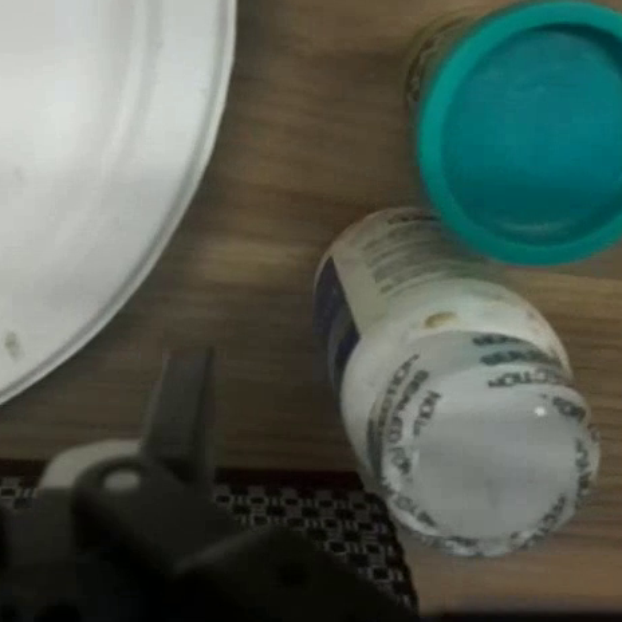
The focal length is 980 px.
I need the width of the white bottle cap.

4.0 cm

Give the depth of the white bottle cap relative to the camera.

16.8 cm

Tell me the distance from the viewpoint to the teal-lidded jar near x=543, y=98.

18.6 cm

